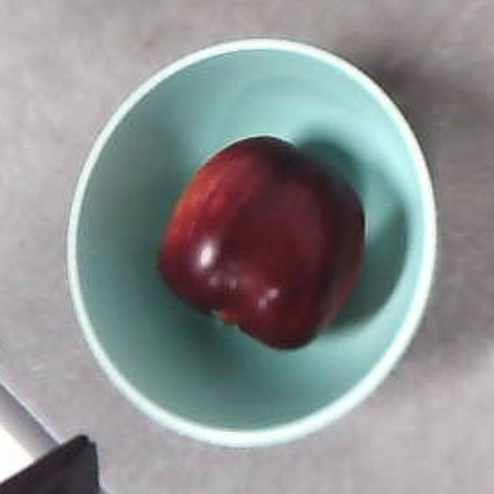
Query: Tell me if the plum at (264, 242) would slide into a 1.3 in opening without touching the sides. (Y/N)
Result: N
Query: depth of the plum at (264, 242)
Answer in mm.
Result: 249 mm
